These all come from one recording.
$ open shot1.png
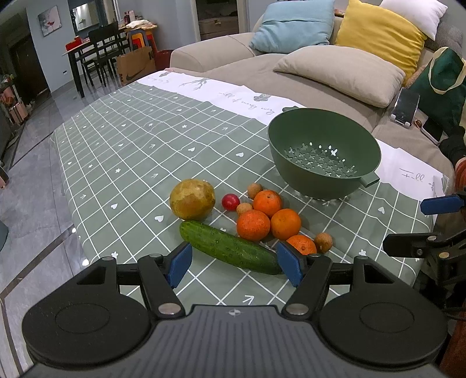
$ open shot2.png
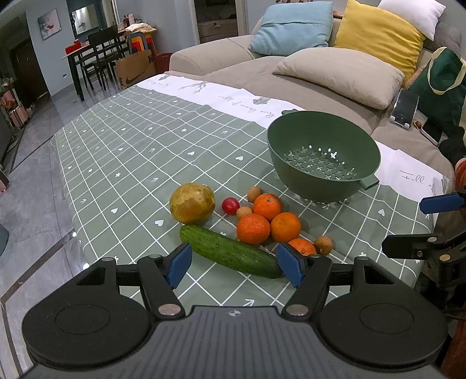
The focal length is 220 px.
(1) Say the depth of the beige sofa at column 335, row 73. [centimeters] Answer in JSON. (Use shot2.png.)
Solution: {"result_cm": 56.3}
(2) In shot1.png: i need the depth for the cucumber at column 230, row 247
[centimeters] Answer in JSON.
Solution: {"result_cm": 26.1}
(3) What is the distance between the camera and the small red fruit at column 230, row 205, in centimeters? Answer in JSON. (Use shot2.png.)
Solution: {"result_cm": 32.5}
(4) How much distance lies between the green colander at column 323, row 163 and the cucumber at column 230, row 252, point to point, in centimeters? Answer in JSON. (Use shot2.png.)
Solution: {"result_cm": 26.3}
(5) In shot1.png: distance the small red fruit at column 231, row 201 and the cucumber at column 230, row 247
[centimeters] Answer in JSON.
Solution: {"result_cm": 8.4}
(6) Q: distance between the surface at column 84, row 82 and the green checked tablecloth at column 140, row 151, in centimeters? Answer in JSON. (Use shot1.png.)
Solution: {"result_cm": 373.4}
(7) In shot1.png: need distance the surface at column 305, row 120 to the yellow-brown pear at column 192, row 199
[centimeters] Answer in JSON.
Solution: {"result_cm": 26.9}
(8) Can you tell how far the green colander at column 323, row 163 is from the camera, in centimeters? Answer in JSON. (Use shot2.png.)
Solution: {"result_cm": 39.9}
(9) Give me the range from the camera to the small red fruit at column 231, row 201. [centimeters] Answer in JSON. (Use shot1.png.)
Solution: {"result_cm": 32.5}
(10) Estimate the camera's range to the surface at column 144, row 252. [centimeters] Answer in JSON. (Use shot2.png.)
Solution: {"result_cm": 30.3}
